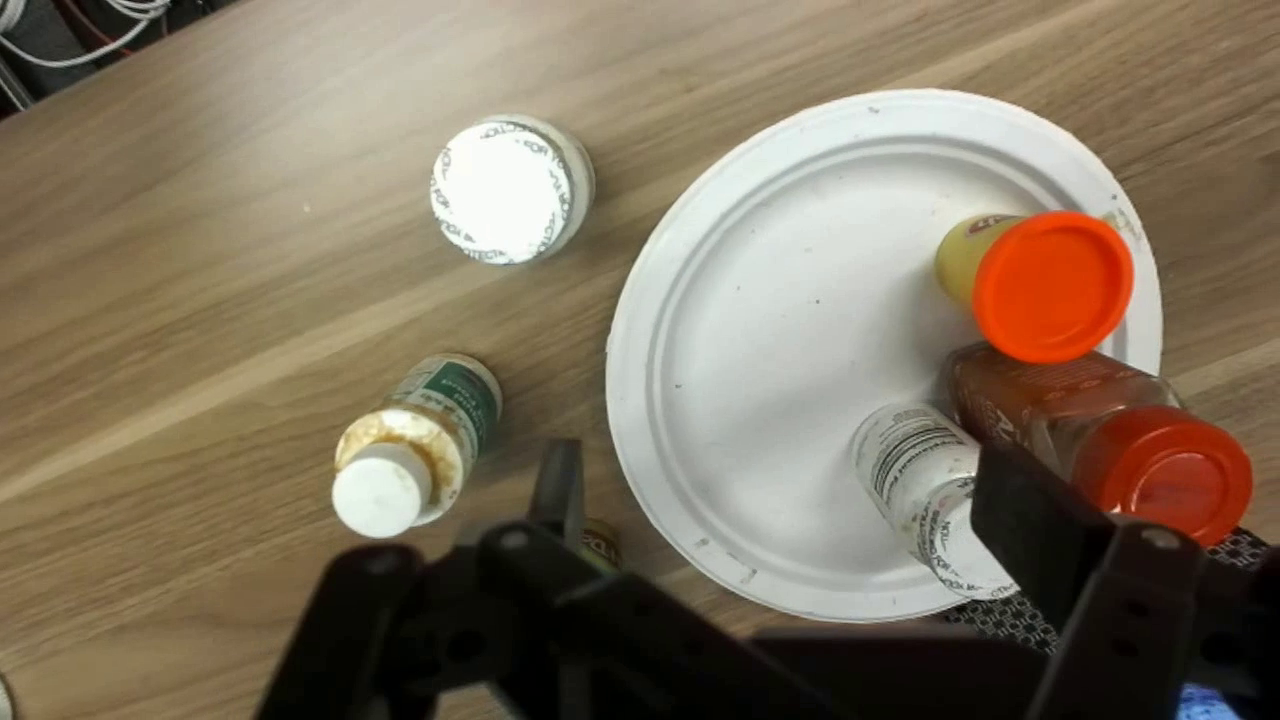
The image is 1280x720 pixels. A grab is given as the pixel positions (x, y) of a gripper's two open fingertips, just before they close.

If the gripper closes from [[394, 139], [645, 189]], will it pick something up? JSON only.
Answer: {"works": true}

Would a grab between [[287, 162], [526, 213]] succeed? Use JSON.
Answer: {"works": false, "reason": "finger_hits_object"}

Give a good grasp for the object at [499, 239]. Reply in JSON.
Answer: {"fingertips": [[482, 92], [551, 280]]}

